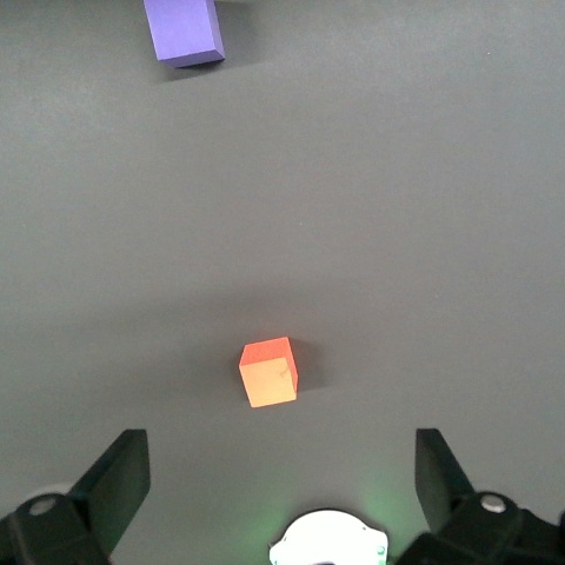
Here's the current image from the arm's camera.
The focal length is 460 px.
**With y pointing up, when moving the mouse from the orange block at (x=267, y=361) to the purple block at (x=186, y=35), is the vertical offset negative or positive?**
positive

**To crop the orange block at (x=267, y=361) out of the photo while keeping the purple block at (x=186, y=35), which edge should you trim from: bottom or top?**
bottom

